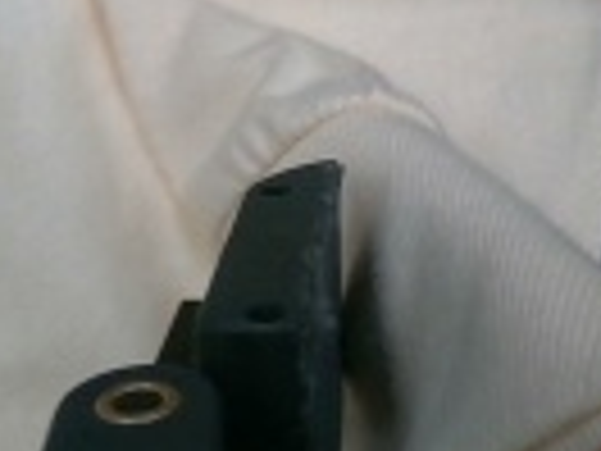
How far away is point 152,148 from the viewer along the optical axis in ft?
0.415

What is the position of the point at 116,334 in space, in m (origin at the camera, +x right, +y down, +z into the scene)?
(-0.021, 0.013, 0.119)

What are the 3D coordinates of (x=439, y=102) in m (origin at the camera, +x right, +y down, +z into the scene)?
(0.021, -0.018, 0.144)

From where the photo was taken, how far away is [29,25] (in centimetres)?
14.4

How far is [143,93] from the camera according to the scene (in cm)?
13.1

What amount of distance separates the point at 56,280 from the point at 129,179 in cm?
1.6

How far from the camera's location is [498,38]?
0.149 meters

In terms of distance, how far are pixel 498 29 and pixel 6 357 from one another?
0.084 meters

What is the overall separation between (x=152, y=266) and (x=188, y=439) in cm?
5.1

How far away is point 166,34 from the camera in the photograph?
13.8 centimetres

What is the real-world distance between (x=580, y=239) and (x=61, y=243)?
0.070 metres

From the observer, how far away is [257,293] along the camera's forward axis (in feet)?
0.273

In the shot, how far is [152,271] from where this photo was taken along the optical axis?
11.8cm

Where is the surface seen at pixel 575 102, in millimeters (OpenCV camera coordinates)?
(42, -19, 146)

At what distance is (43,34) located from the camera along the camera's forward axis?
144 mm

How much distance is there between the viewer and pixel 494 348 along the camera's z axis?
8.3 cm

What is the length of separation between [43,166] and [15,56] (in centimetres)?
1.8
